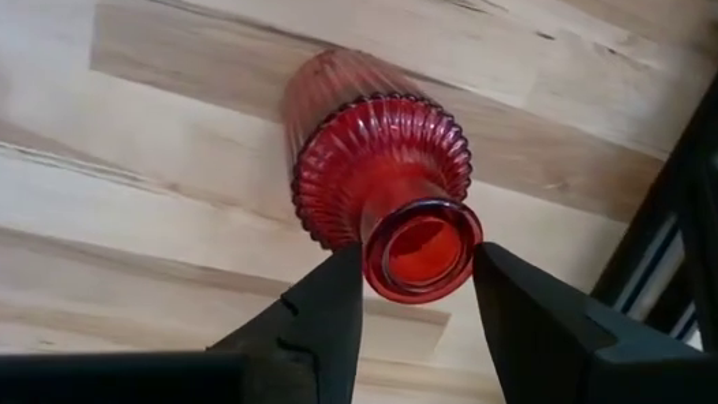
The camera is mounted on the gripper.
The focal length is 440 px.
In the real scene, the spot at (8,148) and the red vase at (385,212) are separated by 19.4 cm, point to point.
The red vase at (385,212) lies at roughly 11.2 cm from the camera.
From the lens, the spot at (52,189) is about 22.0 cm away.
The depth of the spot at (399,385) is 30.4 cm.
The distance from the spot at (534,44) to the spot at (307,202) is 15.1 cm.
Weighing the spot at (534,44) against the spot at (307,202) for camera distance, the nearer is the spot at (307,202).
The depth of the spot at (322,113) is 14.2 cm.
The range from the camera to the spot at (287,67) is 20.7 cm.
